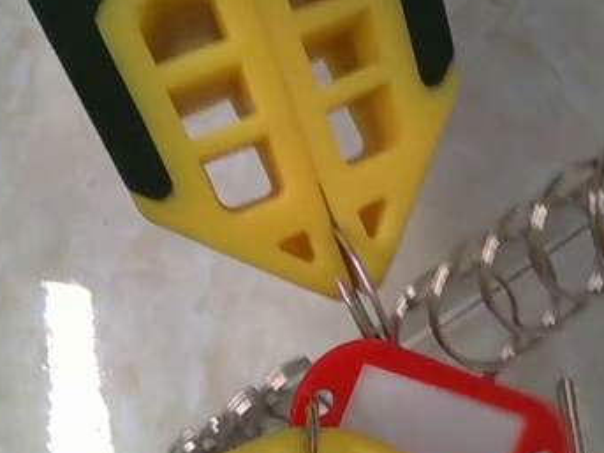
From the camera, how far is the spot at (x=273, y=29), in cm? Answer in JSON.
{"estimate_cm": 9}
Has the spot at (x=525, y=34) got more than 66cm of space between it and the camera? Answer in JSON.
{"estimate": false}
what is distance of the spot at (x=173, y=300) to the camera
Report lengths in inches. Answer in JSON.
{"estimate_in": 10}
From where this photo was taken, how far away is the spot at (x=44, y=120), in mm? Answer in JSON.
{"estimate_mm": 286}
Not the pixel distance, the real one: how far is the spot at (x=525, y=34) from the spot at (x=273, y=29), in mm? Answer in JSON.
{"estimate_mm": 213}
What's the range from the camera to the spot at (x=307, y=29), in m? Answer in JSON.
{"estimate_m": 0.10}
